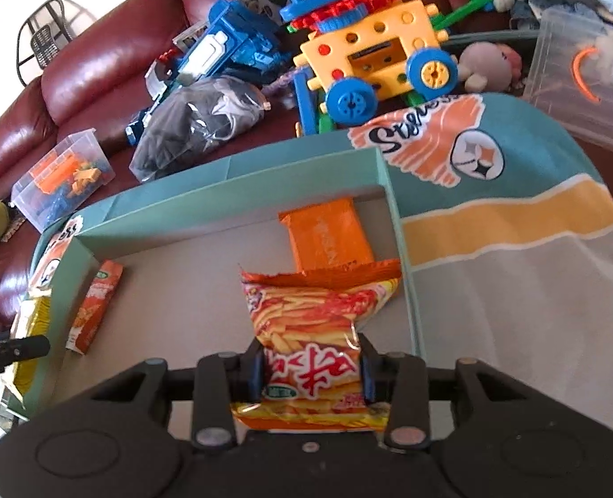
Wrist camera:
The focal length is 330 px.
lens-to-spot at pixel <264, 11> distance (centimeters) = 64.3
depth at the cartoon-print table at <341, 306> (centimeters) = Not in frame.
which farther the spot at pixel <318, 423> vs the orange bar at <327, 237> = orange bar at <327, 237>
